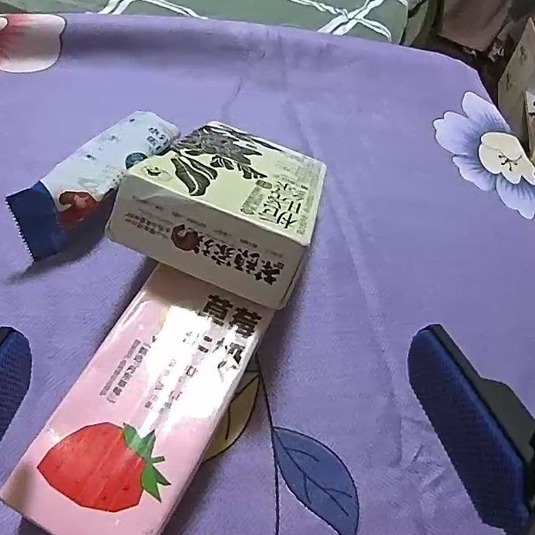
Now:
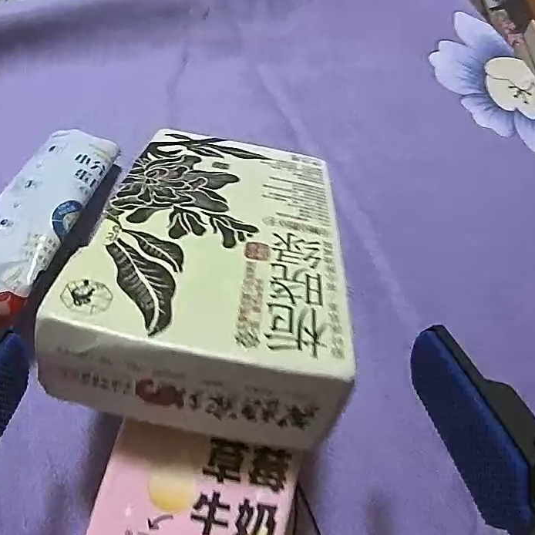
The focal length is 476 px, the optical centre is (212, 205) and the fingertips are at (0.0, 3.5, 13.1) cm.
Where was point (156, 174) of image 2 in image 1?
[207, 139]
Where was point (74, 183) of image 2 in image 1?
[145, 143]
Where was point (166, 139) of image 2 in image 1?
[216, 126]
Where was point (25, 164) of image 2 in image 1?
[111, 126]
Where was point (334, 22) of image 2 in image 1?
[365, 83]
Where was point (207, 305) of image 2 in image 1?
[227, 194]
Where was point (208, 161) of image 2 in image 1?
[243, 142]
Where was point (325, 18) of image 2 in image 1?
[359, 78]
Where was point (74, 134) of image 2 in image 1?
[149, 115]
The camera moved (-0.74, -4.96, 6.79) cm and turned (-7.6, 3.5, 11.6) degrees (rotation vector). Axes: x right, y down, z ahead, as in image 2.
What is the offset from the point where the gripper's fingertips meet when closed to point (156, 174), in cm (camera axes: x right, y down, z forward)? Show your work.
In image 1: (207, 139)
Lens distortion: small
Without the rotation = (207, 139) rotated by (7.6, -3.5, -11.6) degrees = (157, 79)
Disparity in y = 79 − 174 = -95 px
Pixels from centre = 79 − 205 = -126 px
Depth = (focal length × move down − pixels from centre × move ahead) ÷ disparity = (476 × (-4.96) − (-126) × 6.79) ÷ (-95) = (-2360.96 − (-855.54)) ÷ (-95) = -1505.42 ÷ (-95) = 15.8 cm
Right of the camera = (x − centre x) × depth ÷ focal length = (156 − 212) × 15.8 ÷ 476 = -1.9 cm
Down from the camera = (y − centre y) × depth ÷ focal length = (174 − 205) × 15.8 ÷ 476 = -1.0 cm
From the fingertips = (right, down, depth) − fingertips = (-1.9, -1.0, 15.8) − (0.0, 3.5, 13.1) = (-1.9, -4.5, 2.7) cm
Between the fingers? no
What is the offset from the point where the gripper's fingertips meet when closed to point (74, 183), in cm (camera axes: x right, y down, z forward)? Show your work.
In image 1: (145, 143)
Lens distortion: small
Without the rotation = (145, 143) rotated by (7.6, -3.5, -11.6) degrees = (95, 95)
Disparity in y = 95 − 183 = -88 px
Pixels from centre = 95 − 205 = -110 px
Depth = (focal length × move down − pixels from centre × move ahead) ÷ disparity = (476 × (-4.96) − (-110) × 6.79) ÷ (-88) = (-2360.96 − (-746.9)) ÷ (-88) = -1614.06 ÷ (-88) = 18.3 cm
Right of the camera ≈ -5.5 cm
Down from the camera ≈ -0.9 cm
From the fingertips = (right, down, depth) − fingertips = (-5.5, -0.9, 18.3) − (0.0, 3.5, 13.1) = (-5.5, -4.4, 5.2) cm
Between the fingers? no
